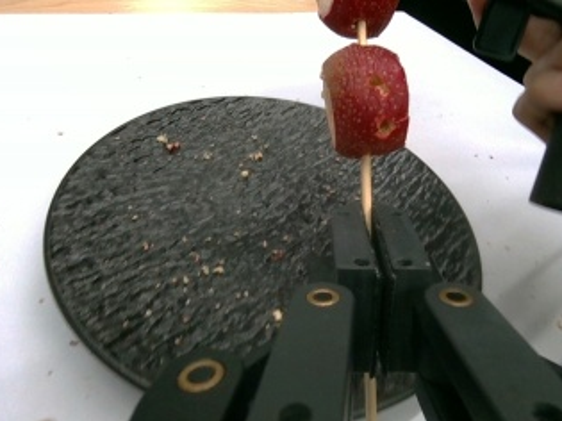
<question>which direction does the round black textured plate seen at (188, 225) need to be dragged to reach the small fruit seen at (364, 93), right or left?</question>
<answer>Right</answer>
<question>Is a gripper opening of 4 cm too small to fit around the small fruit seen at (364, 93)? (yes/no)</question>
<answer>No</answer>
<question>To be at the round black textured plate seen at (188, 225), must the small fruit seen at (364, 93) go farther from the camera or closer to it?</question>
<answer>Farther</answer>
